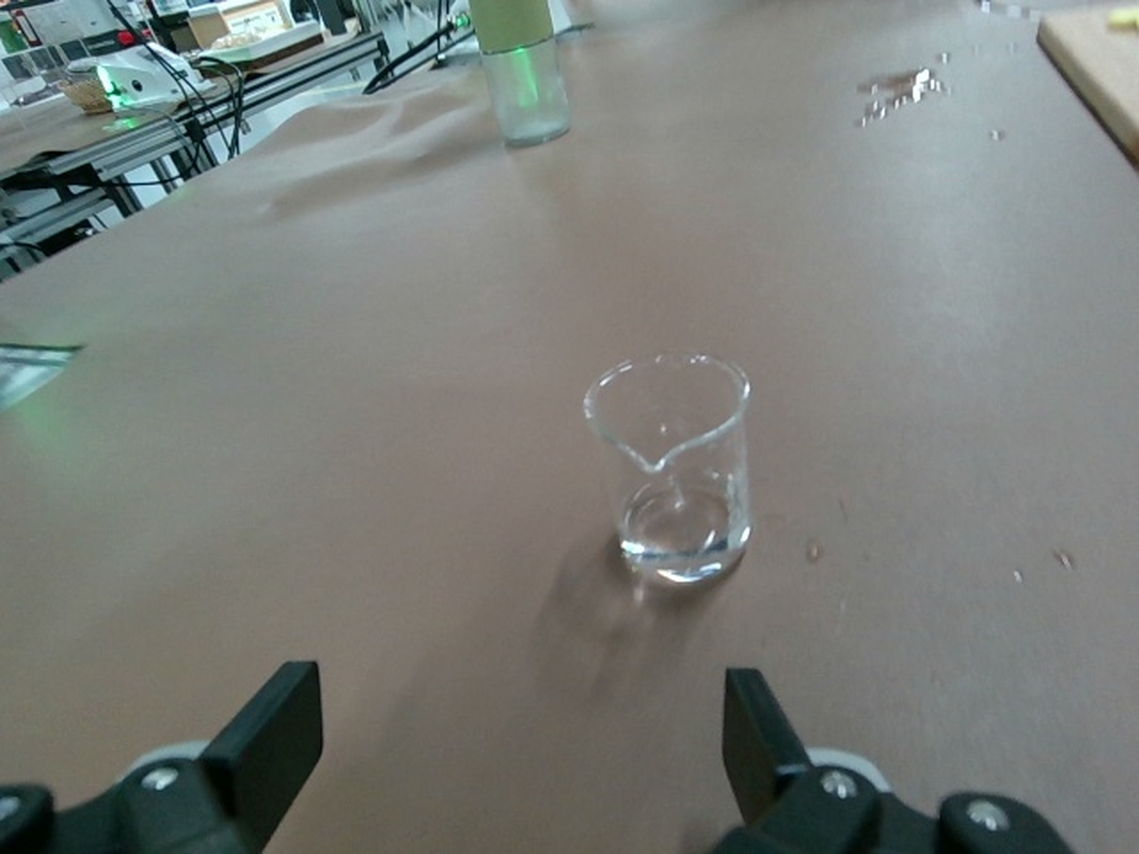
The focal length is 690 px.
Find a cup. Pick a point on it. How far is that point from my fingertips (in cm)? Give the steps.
Where the fingertips would meet: at (528, 680), depth ≈ 16.4 cm
Cup: at (666, 413), depth ≈ 29.0 cm
Ahead = object depth − fingertip depth = 29.0 − 16.4 = 12.6 cm
Right of the fingertips ≈ 5.0 cm
Down from the fingertips ≈ -6.7 cm
Straight-line distance = √(ahead² + right² + down²) = √(12.6² + 5.0² + (-6.7)²) = 15.1 cm
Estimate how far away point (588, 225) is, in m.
0.473
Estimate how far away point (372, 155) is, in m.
0.747
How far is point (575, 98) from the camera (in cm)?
77.7
